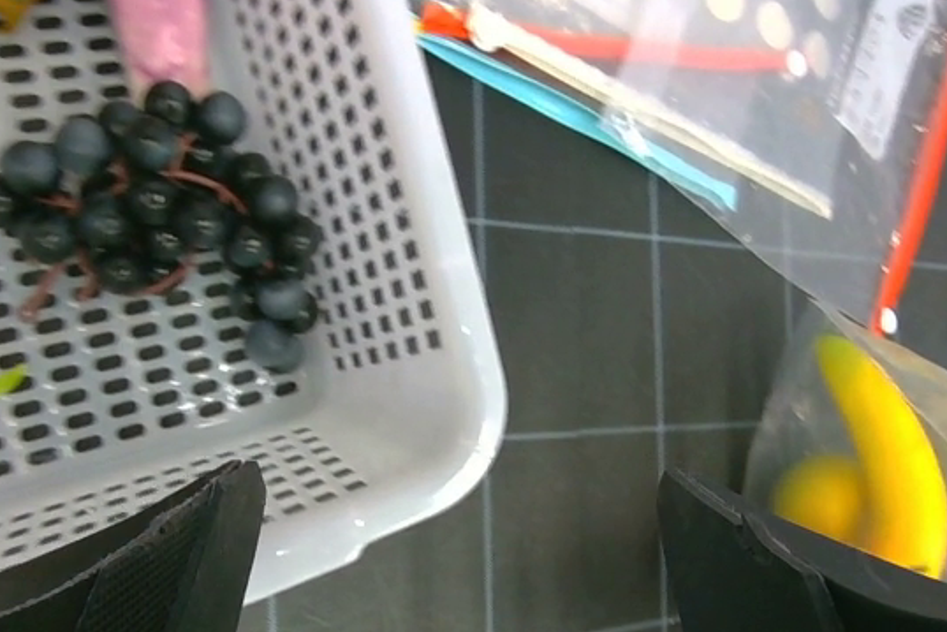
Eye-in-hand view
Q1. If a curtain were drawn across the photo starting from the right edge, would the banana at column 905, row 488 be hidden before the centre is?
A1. yes

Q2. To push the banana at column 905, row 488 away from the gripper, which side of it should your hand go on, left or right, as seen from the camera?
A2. left

